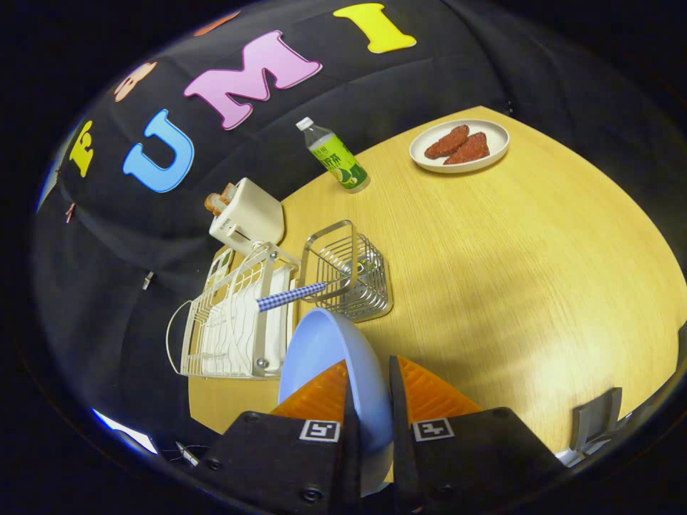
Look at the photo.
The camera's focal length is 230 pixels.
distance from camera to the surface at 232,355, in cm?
41.5 centimeters

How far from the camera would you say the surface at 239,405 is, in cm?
34.3 centimeters

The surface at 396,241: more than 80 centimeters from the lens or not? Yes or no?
No

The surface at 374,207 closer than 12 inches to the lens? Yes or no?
No

